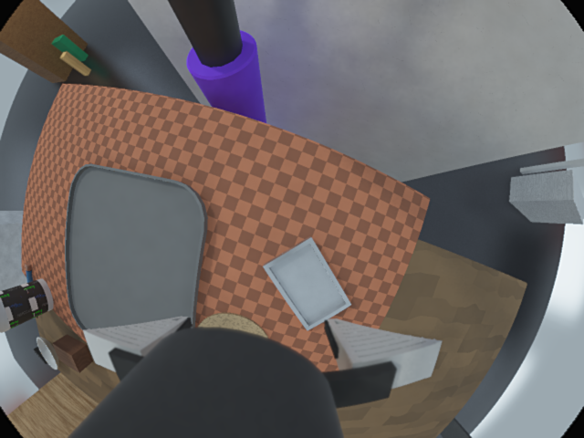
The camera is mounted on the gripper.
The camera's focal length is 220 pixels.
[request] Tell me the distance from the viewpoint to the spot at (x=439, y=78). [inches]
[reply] 12.0 in
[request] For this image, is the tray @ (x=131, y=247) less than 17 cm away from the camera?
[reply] no
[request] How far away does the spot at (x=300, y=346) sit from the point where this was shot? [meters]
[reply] 0.231 m
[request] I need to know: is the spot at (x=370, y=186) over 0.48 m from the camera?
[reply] no
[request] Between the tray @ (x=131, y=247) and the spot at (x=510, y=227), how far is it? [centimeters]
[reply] 240.1 cm
